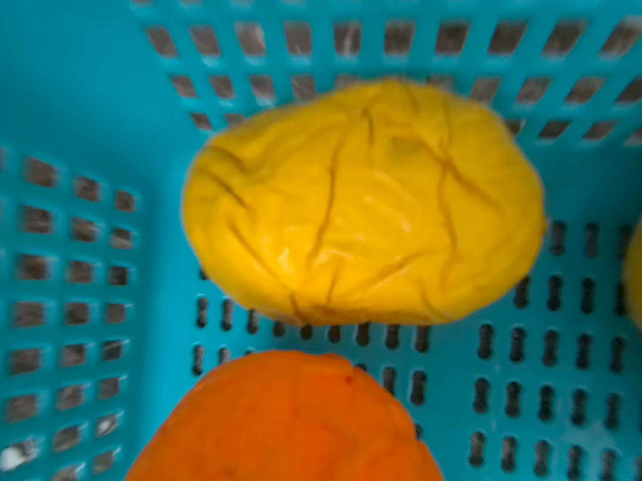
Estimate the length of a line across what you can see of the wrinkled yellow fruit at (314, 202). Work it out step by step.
Real size ≈ 7.5 cm
Edges: (182, 204), (544, 200)
Apparent size = √((544 - 182)² + (204 - 200)²) = 362 px
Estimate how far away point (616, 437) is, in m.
0.117
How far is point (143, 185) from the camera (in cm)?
12.7
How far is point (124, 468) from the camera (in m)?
0.129
